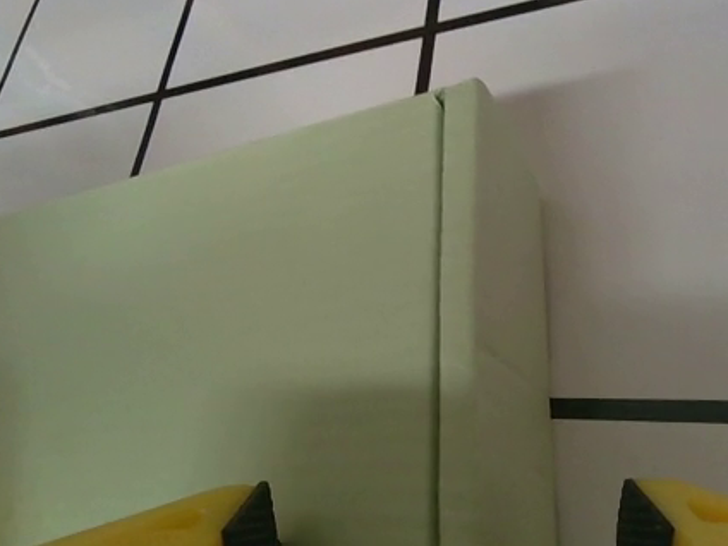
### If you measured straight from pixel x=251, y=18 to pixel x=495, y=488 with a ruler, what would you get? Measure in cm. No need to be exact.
18

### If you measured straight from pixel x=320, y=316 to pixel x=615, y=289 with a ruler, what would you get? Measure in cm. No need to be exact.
6

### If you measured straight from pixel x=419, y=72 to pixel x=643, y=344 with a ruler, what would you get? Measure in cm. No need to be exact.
9

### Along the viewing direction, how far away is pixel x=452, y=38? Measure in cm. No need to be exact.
17

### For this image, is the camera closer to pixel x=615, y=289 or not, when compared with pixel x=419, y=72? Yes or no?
yes

